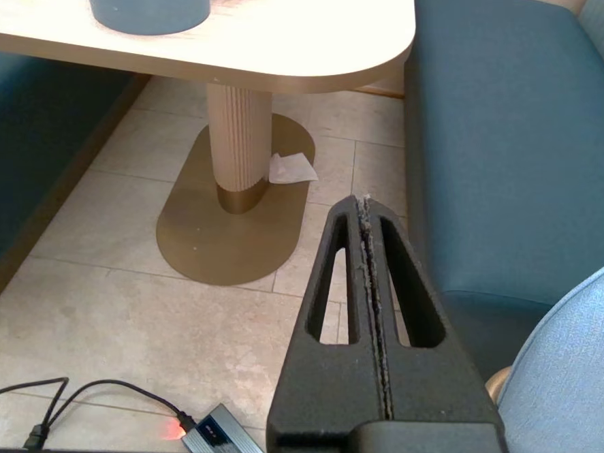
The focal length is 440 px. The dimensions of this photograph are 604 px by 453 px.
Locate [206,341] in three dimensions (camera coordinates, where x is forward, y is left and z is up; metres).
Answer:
(0.990, 0.213, -0.257)

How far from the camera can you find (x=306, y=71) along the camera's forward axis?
44.2cm

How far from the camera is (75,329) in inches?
39.02

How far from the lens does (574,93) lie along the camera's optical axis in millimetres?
975

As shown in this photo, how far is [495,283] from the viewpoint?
647 millimetres

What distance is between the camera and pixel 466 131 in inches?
34.10

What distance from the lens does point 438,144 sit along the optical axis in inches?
33.46

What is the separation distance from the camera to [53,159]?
111.4 cm

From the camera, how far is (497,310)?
26.26 inches

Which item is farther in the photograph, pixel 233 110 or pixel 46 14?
pixel 233 110

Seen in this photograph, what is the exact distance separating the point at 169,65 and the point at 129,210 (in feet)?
2.846

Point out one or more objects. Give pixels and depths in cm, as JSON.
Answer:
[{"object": "blue bench", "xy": [529, 154], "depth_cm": 82.6}, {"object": "floor", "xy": [121, 313], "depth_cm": 102.2}]

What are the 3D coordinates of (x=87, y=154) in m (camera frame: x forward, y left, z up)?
(1.275, 0.609, 0.202)

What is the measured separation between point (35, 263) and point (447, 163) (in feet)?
3.232

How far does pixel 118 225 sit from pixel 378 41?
933 millimetres

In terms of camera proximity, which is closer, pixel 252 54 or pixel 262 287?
pixel 252 54

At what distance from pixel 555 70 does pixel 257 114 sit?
72.7cm

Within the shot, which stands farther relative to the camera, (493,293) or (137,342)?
(137,342)
